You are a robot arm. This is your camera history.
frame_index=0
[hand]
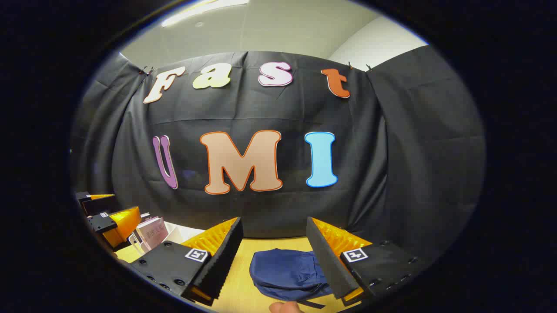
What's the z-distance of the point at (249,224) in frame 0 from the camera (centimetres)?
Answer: roughly 64.8 cm
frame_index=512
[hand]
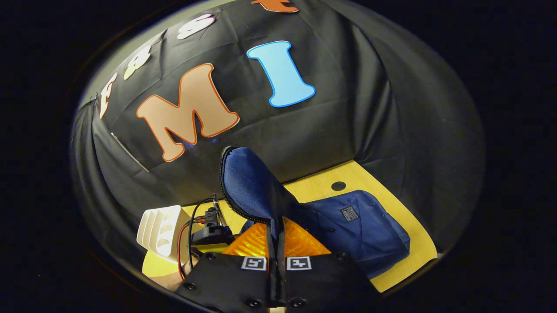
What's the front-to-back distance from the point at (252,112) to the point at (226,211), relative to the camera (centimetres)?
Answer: roughly 11.1 cm
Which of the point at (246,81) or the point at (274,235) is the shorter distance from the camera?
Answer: the point at (274,235)
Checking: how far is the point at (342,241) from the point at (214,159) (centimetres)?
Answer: roughly 51.5 cm
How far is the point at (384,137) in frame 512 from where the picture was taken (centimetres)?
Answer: roughly 47.9 cm
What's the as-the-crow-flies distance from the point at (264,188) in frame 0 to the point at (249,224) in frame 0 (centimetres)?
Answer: roughly 24.8 cm
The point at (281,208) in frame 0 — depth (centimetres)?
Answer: roughly 64.8 cm
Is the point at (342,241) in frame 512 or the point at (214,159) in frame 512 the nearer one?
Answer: the point at (342,241) in frame 512
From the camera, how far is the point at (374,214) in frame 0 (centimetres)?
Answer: roughly 65.6 cm
